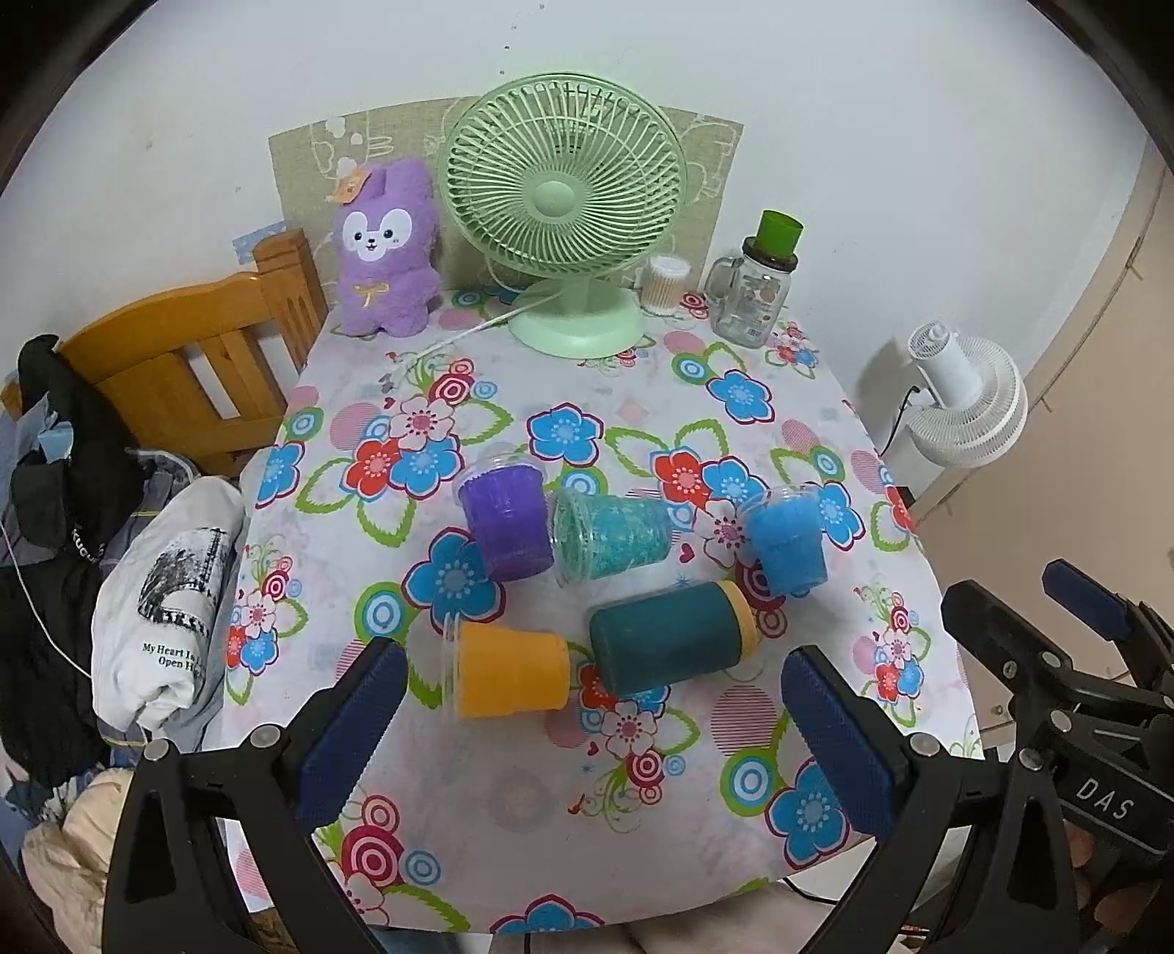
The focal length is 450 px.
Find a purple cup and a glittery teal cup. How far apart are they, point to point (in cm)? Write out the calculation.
Purple cup: at (499, 494), depth ≈ 32.3 cm
Glittery teal cup: at (601, 534), depth ≈ 31.3 cm
Gap in the image plane ≈ 7.9 cm
Depth gap = 32.3 - 31.3 = 1.0 cm
Distance = sqrt(gap in the image plane^2 + depth gap^2) = sqrt(7.9^2 + 1.0^2) = 8.0 cm
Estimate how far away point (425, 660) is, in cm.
31.1
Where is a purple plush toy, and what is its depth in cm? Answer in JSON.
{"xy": [385, 233], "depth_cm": 40.3}
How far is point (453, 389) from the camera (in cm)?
46.1
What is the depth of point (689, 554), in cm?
38.2
